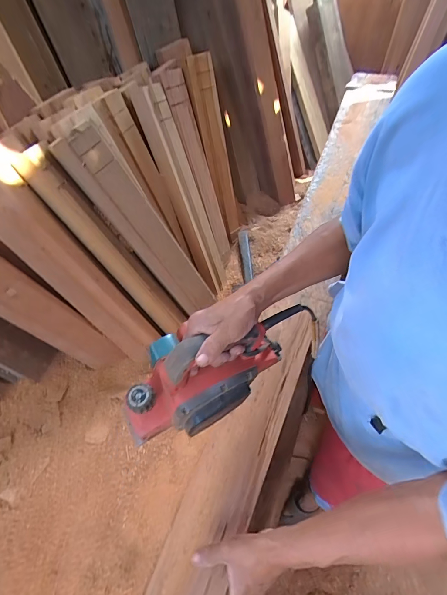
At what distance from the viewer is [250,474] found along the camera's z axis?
57.8 cm

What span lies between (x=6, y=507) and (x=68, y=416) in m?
0.207

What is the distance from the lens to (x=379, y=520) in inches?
15.89

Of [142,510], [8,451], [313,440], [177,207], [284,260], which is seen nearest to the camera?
[284,260]

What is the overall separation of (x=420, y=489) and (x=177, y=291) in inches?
28.85

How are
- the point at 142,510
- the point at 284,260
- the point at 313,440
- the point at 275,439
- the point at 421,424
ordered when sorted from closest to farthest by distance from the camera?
the point at 421,424 → the point at 284,260 → the point at 275,439 → the point at 142,510 → the point at 313,440

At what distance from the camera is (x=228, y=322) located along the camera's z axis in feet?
1.428

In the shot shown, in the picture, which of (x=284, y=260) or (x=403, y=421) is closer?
(x=403, y=421)

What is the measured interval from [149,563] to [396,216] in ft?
2.351

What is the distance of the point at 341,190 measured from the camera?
108.9cm

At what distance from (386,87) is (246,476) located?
162.3 centimetres

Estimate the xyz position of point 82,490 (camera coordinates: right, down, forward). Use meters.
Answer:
(-0.304, 0.419, 0.704)

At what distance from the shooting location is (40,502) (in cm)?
67.8

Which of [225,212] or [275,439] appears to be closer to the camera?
[275,439]

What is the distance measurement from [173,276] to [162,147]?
377 mm

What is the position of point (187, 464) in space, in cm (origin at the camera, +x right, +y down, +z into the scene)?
(-7.9, 37.2, 72.4)

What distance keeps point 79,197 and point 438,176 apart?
0.707 meters

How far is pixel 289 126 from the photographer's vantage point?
191.3 centimetres

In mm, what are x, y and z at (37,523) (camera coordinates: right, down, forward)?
(-375, 457, 657)

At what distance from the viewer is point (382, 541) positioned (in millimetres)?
389

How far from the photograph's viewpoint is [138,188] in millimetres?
828

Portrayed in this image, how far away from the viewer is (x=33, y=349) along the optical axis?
2.841ft

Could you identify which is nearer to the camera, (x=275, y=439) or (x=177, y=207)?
(x=275, y=439)
